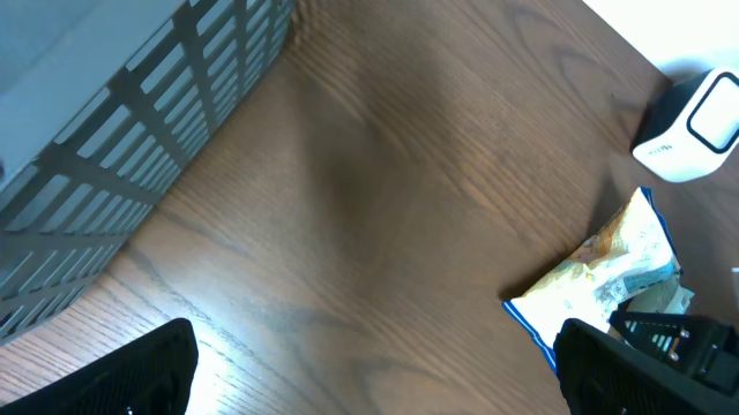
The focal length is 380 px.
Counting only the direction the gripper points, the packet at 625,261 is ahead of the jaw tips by 26 centimeters.
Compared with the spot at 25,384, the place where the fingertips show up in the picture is higher.
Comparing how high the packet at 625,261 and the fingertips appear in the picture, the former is higher.
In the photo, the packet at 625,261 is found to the right of the gripper.
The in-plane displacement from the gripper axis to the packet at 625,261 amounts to 27 centimeters to the right and 15 centimeters down.
